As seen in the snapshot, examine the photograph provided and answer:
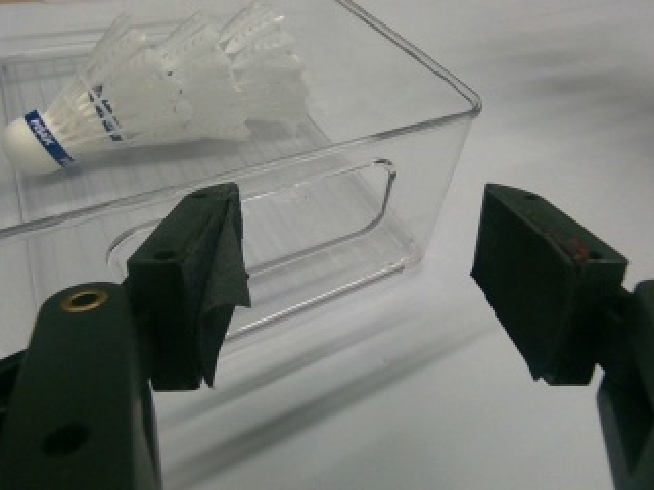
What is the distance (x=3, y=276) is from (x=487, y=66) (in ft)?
1.123

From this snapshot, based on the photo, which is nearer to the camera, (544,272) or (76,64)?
(544,272)

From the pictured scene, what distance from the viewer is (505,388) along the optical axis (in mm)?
164

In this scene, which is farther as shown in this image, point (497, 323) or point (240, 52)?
point (240, 52)

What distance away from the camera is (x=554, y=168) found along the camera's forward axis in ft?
0.845

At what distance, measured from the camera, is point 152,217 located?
10.2cm

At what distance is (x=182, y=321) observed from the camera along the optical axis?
78 millimetres

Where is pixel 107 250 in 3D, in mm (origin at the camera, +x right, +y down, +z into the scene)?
(-53, 1, 109)

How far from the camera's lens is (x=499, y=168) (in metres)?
0.254

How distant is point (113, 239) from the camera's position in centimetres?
10.8

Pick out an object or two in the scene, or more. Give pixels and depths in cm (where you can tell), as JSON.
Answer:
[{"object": "cut-out handle", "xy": [315, 219], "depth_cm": 21.3}, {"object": "blue band", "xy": [43, 139]}]

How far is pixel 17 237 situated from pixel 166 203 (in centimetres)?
3.2

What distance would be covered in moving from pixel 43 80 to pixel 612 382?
328 mm

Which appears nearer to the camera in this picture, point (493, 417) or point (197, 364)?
point (197, 364)

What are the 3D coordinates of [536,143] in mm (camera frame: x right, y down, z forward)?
(131, -63, 273)

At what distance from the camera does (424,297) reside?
0.620ft

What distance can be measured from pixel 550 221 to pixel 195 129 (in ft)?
0.607

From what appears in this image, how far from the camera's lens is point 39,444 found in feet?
0.168
